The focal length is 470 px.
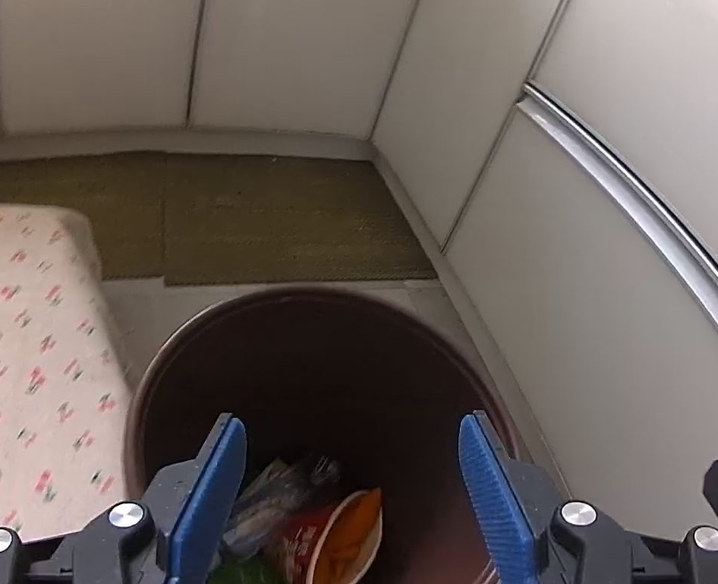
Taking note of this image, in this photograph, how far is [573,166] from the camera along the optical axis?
496 mm

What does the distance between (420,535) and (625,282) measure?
32.7 cm

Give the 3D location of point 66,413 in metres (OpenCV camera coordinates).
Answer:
(-0.187, 0.076, 0.250)

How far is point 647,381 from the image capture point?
40.7 centimetres

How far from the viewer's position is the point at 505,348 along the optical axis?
62.5 cm

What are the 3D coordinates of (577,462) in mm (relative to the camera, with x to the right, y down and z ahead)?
(264, 203, 493)

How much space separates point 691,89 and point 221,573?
2.192ft

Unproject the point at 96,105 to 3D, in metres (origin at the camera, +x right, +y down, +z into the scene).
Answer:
(-0.500, -0.363, 0.744)

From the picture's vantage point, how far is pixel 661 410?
387mm

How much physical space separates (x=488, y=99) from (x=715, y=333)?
455 millimetres

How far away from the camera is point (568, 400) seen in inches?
20.27

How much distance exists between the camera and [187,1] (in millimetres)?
662

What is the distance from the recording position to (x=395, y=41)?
84.2cm

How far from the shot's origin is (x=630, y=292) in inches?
16.97

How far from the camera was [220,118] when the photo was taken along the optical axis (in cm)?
86.5

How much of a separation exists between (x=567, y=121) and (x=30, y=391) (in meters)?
0.59

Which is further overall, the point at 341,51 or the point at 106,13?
the point at 341,51

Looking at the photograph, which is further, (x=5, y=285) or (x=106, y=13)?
(x=106, y=13)

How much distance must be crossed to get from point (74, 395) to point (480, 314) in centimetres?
55.6

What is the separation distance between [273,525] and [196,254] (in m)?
0.47

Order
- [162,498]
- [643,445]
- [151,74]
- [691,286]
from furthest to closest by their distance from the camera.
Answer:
[151,74], [643,445], [691,286], [162,498]

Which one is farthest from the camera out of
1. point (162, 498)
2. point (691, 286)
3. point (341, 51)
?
point (341, 51)

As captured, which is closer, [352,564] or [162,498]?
[162,498]
